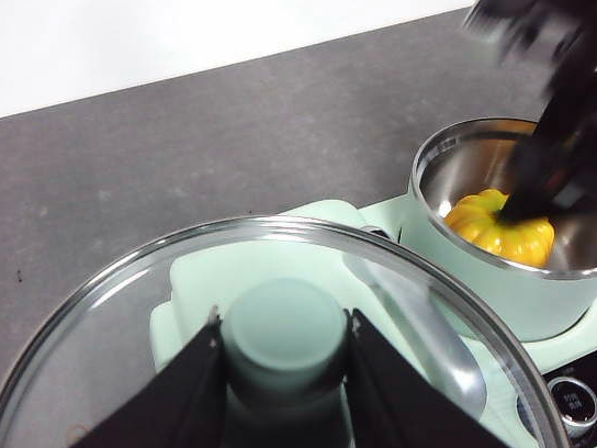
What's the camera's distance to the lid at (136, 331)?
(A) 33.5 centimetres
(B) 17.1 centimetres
B
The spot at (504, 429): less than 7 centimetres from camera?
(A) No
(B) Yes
A
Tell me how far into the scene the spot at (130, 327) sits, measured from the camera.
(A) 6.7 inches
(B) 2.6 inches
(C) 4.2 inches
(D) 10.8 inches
A
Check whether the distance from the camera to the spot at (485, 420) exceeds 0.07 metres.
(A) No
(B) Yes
B
